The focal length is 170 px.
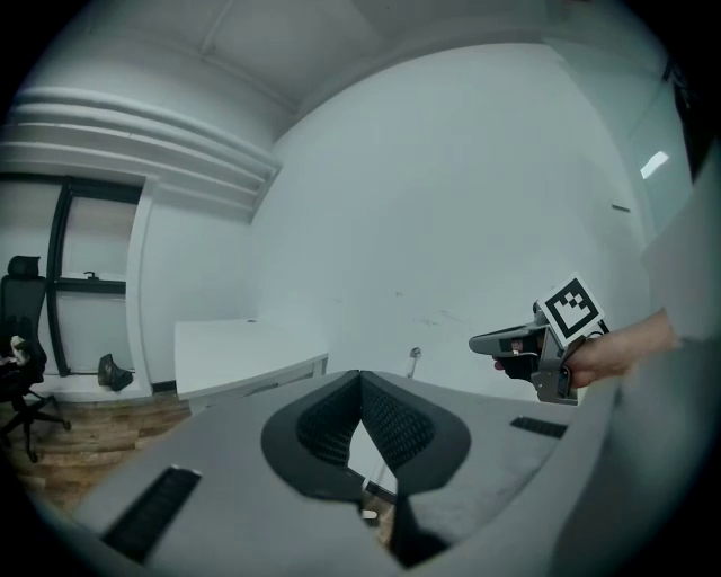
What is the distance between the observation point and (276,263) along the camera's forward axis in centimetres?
110.6

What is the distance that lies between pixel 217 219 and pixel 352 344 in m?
1.659

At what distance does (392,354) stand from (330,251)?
535mm

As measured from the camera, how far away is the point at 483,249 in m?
0.447

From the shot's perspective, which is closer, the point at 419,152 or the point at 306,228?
the point at 419,152

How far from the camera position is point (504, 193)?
0.405m

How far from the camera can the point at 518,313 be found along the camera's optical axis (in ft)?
1.256

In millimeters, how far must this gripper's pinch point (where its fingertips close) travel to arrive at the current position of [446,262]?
501

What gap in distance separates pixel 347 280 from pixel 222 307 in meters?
1.445

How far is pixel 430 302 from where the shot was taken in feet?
1.748

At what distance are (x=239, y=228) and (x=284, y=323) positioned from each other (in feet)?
3.849

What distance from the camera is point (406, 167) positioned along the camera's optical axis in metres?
0.596

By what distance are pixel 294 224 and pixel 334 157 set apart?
47.6 cm

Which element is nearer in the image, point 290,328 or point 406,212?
point 406,212

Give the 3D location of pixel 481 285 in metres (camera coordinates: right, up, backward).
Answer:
(0.361, 0.008, -0.448)

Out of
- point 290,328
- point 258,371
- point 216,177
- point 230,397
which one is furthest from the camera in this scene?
point 216,177

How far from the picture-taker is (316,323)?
0.839 meters

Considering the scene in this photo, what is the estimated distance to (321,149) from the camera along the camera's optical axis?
922mm

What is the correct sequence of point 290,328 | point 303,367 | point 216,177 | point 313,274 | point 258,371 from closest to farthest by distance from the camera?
point 258,371
point 303,367
point 313,274
point 290,328
point 216,177

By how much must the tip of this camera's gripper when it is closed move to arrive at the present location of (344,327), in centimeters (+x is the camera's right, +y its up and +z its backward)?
(-8.1, -11.9, -62.3)

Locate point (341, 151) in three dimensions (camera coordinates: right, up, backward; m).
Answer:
(-0.107, 0.774, -0.810)

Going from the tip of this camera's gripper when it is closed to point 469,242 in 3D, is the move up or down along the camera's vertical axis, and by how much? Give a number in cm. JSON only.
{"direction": "up", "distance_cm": 19.6}

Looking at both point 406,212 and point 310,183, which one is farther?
point 310,183

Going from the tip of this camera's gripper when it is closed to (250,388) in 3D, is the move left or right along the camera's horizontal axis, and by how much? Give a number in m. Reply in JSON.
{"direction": "left", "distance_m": 0.389}

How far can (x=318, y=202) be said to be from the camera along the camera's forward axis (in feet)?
2.903

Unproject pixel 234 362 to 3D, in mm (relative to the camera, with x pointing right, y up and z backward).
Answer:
(-483, -285, -537)

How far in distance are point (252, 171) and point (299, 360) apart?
1.619 m
